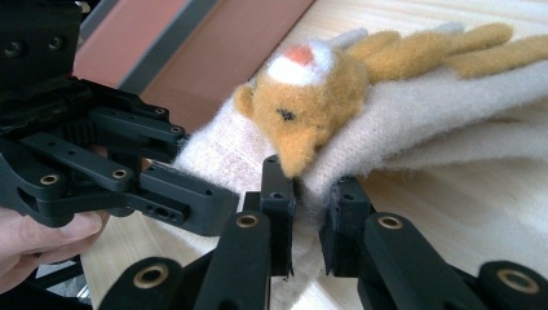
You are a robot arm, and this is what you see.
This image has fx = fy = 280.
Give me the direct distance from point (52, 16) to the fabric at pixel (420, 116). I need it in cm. 16.7 cm.
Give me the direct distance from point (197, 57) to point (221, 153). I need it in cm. 12.1 cm.
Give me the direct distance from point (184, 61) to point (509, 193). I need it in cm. 21.5 cm.
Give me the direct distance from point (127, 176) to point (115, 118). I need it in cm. 5.2 cm.
